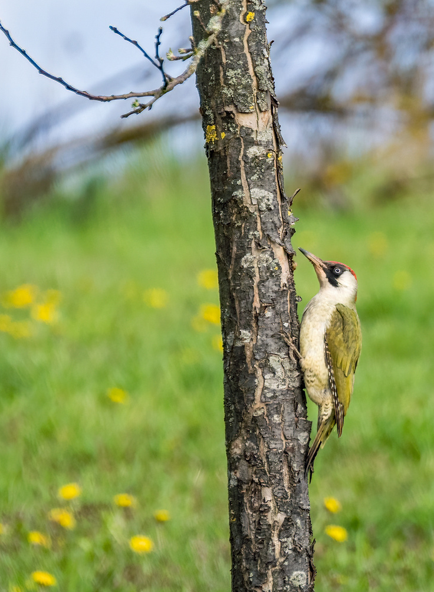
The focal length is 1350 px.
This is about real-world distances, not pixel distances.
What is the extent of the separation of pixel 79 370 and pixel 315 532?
3.49m

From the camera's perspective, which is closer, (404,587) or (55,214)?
(404,587)

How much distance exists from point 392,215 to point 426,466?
45.5 ft

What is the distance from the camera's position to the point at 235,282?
14.3 ft

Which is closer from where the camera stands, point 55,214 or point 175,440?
point 175,440

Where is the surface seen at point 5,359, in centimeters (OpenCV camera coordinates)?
(-164, 49, 1043)

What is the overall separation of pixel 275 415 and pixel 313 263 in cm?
224

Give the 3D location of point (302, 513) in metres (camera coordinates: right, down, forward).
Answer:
(0.28, 0.72, 4.50)

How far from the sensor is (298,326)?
15.5 ft

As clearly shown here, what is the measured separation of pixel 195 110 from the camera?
16416 millimetres

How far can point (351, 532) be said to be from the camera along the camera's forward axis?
289 inches

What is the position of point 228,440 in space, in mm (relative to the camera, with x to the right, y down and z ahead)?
(39, 487, 4541)

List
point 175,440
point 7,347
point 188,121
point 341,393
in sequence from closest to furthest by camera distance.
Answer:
1. point 341,393
2. point 175,440
3. point 7,347
4. point 188,121

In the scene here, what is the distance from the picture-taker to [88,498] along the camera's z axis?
25.1 feet

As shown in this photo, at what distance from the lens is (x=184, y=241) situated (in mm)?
18658

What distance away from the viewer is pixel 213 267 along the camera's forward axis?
16502 mm

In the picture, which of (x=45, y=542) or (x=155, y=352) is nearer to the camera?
(x=45, y=542)

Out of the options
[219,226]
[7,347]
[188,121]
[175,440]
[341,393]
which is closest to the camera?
[219,226]

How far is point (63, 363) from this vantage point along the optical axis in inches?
410

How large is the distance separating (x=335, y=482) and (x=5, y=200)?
11.1 meters

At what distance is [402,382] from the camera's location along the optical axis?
10.3 metres

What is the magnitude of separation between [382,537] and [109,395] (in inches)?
116

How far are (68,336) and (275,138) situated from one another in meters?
7.46
